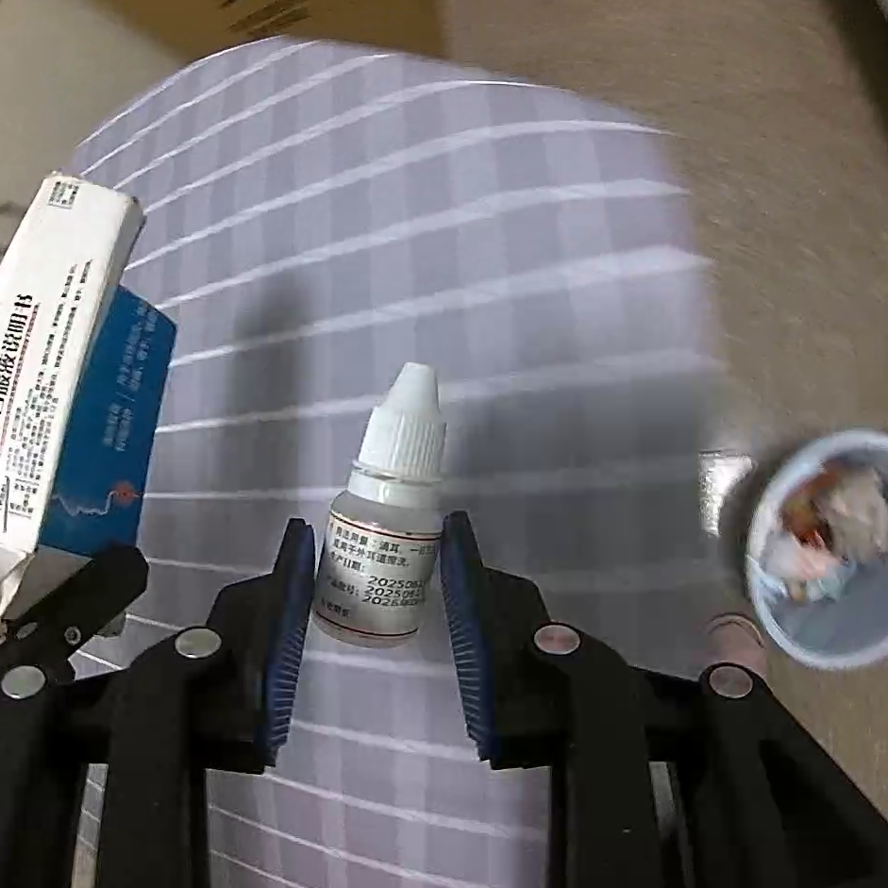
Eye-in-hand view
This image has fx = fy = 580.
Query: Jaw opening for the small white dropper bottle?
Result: 2.2 centimeters
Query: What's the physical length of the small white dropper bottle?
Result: 6.1 centimeters
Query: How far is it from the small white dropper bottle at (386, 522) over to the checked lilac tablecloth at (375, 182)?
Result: 16.3 centimeters
